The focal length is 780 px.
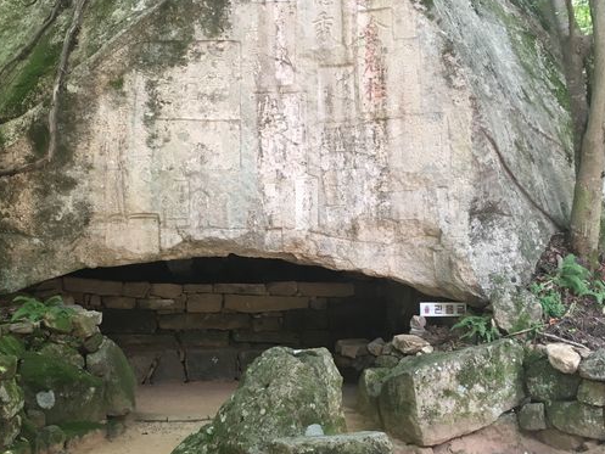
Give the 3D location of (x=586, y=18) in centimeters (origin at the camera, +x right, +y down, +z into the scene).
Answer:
(371, -273, 1042)

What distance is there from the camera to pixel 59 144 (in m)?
6.64

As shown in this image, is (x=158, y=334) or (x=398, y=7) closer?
(x=398, y=7)

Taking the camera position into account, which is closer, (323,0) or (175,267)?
(323,0)

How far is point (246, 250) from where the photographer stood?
6.89 meters

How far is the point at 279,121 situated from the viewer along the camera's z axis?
22.7ft

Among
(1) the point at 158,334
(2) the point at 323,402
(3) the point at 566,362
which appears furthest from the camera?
(1) the point at 158,334

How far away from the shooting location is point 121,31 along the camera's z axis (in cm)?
677

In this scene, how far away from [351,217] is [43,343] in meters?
2.89

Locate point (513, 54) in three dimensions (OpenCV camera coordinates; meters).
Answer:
(2.14, -1.76, 8.07)

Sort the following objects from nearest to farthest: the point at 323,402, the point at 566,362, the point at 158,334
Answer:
the point at 323,402, the point at 566,362, the point at 158,334

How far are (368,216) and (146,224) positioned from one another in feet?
6.42

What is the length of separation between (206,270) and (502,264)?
14.0 ft

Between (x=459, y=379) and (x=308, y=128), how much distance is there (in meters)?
2.50

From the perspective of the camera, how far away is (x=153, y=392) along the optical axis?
28.3 ft

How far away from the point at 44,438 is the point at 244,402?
1786mm

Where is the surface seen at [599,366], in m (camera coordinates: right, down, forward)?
(2.31, 1.09, 6.21)

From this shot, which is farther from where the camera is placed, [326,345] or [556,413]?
[326,345]

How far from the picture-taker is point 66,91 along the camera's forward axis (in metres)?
6.66

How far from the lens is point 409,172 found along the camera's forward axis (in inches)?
272

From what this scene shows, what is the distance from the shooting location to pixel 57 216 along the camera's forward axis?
6.65 meters

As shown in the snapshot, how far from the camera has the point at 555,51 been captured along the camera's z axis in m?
8.74

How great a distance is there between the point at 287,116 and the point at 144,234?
1.65 meters
